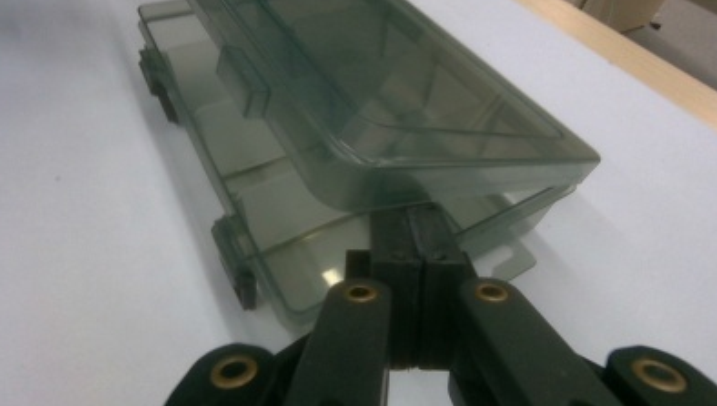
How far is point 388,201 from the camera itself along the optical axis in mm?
100

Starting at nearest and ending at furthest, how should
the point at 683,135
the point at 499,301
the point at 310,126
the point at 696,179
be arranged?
the point at 499,301 → the point at 310,126 → the point at 696,179 → the point at 683,135

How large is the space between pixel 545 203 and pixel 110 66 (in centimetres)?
25.5

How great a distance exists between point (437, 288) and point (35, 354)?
0.147 meters

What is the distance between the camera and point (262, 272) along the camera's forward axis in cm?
12.0

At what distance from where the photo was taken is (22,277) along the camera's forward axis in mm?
156

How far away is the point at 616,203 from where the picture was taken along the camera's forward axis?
0.679 feet

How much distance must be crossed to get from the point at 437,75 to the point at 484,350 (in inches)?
6.65

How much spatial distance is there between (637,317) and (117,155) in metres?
0.254

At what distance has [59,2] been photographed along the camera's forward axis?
0.913ft

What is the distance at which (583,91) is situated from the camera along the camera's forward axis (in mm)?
267

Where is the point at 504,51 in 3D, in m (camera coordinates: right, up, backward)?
(0.109, 0.112, -0.290)

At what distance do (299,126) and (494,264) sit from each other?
0.119m

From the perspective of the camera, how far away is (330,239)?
17.7 centimetres

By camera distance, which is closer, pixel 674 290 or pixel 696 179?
pixel 674 290

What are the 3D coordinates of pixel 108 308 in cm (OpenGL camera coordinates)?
(-9.5, -4.0, -15.1)

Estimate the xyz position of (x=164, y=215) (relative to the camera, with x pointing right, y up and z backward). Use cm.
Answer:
(-8.7, -0.6, -17.9)

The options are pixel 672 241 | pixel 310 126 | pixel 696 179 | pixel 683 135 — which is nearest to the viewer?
pixel 310 126

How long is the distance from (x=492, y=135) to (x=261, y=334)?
12.6 cm

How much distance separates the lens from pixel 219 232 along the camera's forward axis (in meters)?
0.140

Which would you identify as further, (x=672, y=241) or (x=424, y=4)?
(x=424, y=4)

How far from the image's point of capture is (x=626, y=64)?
33.7 centimetres

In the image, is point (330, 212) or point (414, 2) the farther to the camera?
point (414, 2)
